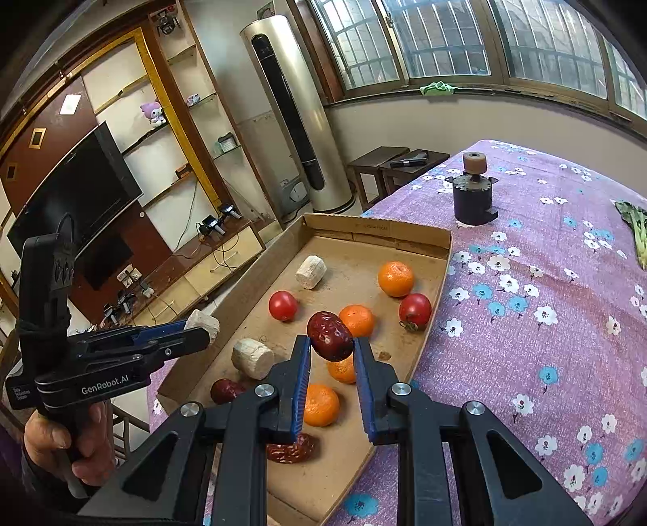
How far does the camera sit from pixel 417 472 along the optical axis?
0.044m

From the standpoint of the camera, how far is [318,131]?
5.182 ft

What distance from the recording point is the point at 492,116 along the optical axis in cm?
83.5

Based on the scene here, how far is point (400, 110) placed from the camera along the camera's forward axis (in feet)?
4.126

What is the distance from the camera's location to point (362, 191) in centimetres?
158.6

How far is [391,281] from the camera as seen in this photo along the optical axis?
232 mm

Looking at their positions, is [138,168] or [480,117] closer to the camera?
[480,117]

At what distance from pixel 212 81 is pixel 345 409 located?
79.35 inches

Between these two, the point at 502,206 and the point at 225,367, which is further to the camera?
the point at 502,206

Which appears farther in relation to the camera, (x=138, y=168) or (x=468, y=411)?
(x=138, y=168)

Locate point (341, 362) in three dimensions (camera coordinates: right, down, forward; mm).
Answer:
(9, 64, 183)

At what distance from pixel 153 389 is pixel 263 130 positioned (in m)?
2.045

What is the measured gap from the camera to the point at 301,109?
1455mm

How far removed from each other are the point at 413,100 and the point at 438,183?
1.199 meters

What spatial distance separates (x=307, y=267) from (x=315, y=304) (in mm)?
41

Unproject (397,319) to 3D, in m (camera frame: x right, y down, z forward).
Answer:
(0.064, 0.039, 0.228)

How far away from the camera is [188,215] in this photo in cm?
173.4

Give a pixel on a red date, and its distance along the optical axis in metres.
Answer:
(330, 336), 0.118 metres
